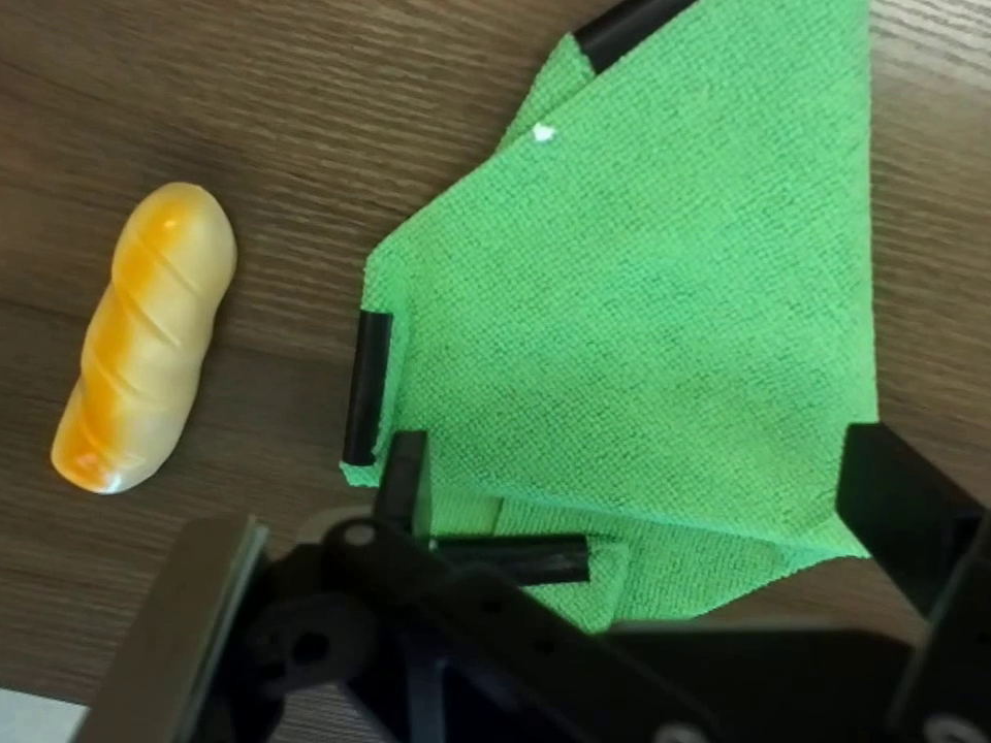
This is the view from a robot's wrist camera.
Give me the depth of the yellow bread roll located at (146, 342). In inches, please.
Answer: It's 8.5 in away.
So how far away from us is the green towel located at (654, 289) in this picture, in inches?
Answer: Approximately 8.8 in.
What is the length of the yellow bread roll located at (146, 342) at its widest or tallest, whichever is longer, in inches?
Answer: around 4.1 in
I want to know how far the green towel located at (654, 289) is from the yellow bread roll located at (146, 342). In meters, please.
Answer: 0.148 m or so.
